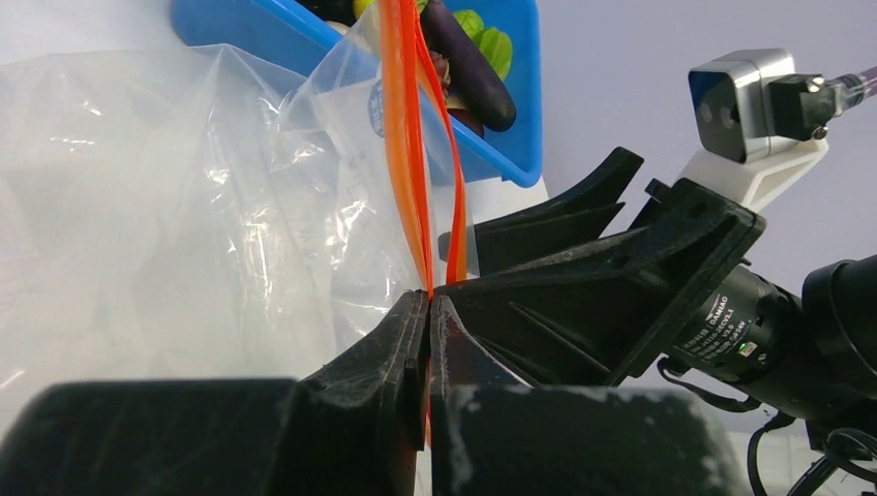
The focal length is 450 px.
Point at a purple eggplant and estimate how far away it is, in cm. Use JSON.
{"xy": [479, 85], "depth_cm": 51.6}
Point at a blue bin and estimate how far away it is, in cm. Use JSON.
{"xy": [272, 28], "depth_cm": 31.9}
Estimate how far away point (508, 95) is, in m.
0.53
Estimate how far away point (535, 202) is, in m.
0.74
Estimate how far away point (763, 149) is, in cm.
18.0
